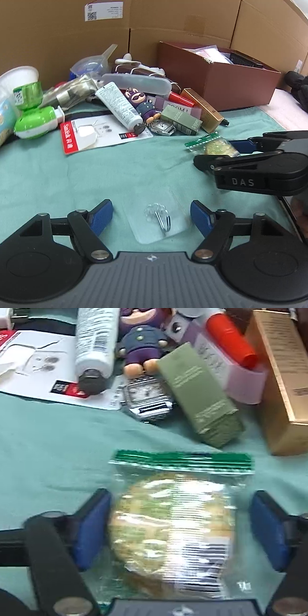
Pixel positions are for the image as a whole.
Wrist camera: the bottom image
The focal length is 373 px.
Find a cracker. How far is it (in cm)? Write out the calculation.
Position in the image: (173, 529)
Edges: (108, 522), (235, 527)
Apparent size = √((235 - 108)² + (527 - 522)²) = 127 px
True size ≈ 4.3 cm
Distance = focal length · true size / apparent size = 373 · 4.3 / 127 = 12.6 cm
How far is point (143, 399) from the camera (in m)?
0.213
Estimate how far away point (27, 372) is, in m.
0.237
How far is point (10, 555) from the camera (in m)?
0.079
